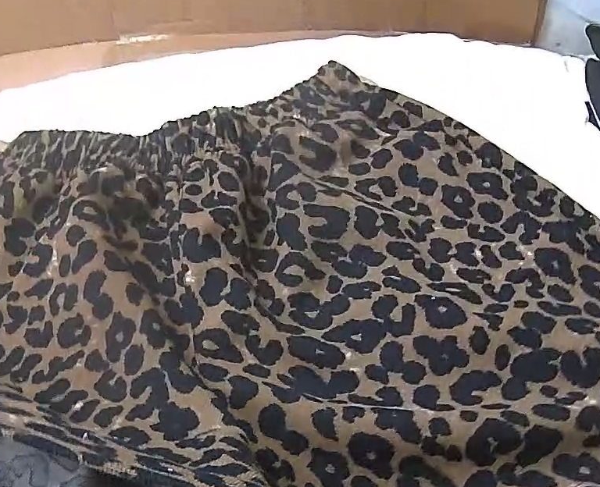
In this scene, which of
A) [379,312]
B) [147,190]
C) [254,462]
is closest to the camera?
[254,462]

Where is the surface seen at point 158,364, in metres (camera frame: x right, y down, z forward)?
(-0.076, 0.064, 0.302)

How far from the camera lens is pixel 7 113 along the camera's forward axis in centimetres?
48.2

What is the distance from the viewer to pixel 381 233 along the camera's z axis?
13.97 inches

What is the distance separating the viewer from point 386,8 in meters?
0.51

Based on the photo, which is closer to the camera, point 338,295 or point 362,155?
point 338,295

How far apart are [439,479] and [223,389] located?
12.4cm

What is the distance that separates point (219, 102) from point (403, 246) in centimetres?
19.8

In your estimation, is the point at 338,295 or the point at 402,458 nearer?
the point at 402,458

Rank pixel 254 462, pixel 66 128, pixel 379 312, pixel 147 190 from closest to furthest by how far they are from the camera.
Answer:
pixel 254 462 < pixel 379 312 < pixel 147 190 < pixel 66 128

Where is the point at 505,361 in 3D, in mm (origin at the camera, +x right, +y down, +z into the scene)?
(116, 62, 308)

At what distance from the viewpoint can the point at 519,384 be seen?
302 mm

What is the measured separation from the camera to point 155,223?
0.38 m

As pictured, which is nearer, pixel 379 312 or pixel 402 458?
pixel 402 458

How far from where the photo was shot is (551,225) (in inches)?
14.11

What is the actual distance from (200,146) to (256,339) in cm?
14.9

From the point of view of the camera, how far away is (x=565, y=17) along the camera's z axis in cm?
45.7

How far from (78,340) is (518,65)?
40.3cm

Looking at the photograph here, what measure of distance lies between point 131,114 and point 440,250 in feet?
0.88

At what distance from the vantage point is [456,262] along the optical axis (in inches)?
14.03

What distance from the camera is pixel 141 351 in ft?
1.00

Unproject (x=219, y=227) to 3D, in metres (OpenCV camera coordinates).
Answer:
(-0.048, -0.010, 0.349)

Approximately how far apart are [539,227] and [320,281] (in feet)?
0.50
